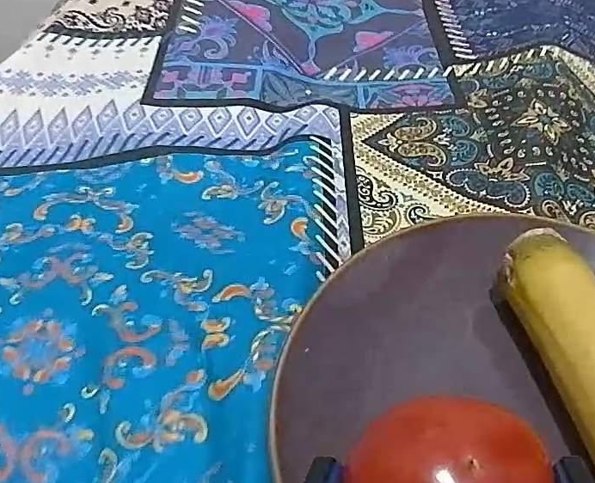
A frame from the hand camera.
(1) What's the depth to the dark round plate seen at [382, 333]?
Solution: Depth: 0.182 metres.
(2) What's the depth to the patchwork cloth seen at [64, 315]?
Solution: Depth: 0.198 metres.
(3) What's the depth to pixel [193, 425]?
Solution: Depth: 0.164 metres.
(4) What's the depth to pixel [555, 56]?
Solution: Depth: 0.323 metres.
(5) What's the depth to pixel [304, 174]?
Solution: Depth: 0.255 metres.
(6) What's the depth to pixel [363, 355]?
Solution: Depth: 0.176 metres.
